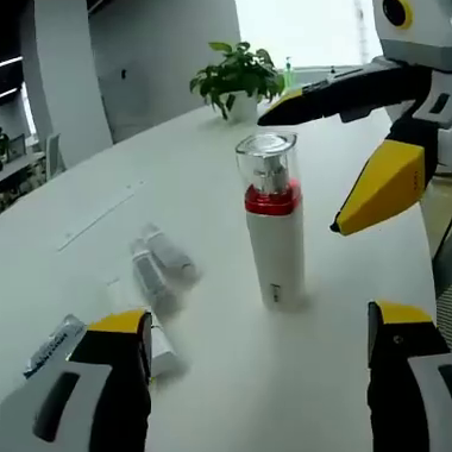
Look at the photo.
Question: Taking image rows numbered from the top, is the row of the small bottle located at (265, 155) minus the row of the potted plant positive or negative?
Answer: positive

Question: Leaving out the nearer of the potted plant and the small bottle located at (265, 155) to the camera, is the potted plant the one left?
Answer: yes

